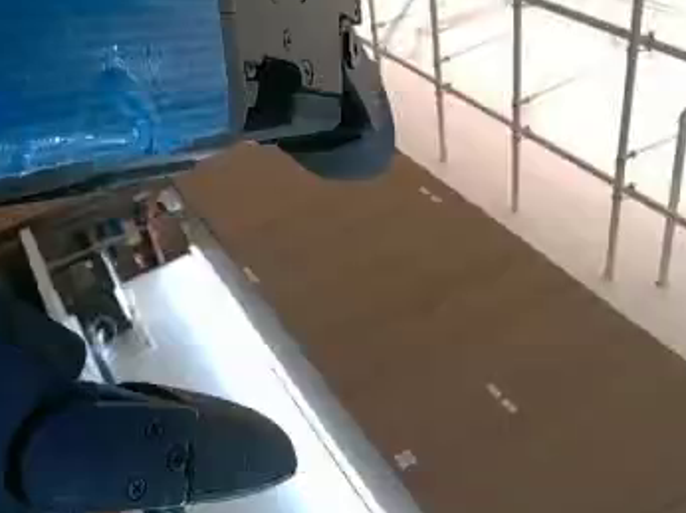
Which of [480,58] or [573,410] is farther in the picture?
[480,58]

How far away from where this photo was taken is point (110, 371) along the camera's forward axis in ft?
9.77

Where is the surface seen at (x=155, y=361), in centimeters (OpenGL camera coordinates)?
(-74.9, -42.0, -303.5)

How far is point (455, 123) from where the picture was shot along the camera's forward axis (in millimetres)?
3928

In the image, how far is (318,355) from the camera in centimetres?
254.5

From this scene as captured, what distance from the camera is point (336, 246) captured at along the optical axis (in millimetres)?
2974

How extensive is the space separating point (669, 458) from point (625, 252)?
128.0cm

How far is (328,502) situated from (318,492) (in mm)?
49

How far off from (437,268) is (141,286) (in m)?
1.36

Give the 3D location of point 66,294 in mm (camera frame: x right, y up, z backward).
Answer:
(-1226, -166, -3328)

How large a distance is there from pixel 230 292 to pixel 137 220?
3.087 feet

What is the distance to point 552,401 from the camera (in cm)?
223.9

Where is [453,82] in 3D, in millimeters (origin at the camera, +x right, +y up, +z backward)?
(536, 867, -4015)

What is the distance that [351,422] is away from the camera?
93.09 inches

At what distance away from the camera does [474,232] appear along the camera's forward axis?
2.88m

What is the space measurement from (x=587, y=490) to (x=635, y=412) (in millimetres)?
283

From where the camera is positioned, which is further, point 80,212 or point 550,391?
point 80,212

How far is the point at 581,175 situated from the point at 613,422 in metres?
1.58

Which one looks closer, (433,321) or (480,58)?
(433,321)

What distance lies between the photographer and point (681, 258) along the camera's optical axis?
121.15 inches

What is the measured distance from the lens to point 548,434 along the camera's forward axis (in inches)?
84.92
